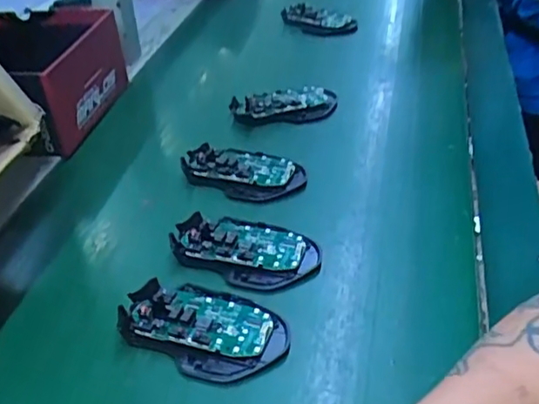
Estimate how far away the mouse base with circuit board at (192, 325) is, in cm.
41.7
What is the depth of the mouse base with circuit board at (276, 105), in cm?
66.3
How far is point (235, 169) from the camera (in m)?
0.555
